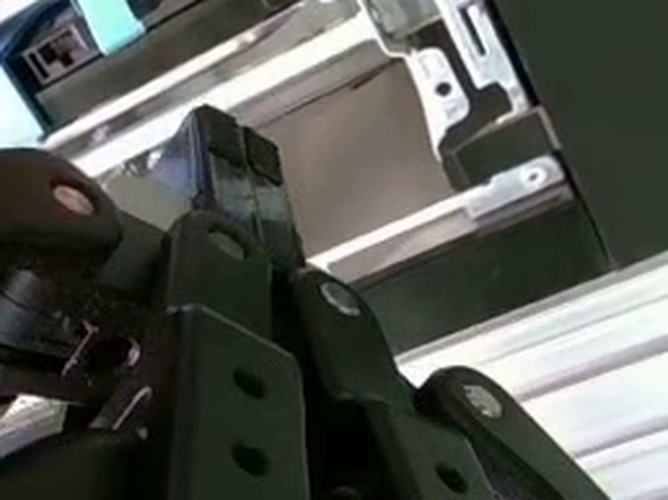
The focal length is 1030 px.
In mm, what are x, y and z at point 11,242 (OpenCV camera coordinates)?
(-33, -1, 100)

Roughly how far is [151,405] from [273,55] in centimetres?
13.8

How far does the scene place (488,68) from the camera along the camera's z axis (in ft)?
0.664

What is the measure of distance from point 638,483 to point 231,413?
0.429m

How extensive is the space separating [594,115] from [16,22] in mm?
119

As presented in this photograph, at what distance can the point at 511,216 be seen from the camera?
0.710 ft

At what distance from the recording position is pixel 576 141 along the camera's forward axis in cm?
20.5

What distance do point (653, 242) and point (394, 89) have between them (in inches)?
5.48

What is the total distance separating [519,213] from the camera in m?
0.216

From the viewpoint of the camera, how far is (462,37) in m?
0.199

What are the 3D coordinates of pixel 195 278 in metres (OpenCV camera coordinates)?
(-0.016, 0.003, 0.114)

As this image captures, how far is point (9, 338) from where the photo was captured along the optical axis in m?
0.107

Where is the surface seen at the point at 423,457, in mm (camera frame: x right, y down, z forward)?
(8, 20, 99)

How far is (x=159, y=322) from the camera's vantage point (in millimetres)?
104

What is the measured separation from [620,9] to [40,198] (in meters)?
0.123

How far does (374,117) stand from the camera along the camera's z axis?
329mm

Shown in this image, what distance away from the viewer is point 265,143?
0.166m

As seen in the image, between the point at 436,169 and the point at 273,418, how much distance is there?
6.02 inches
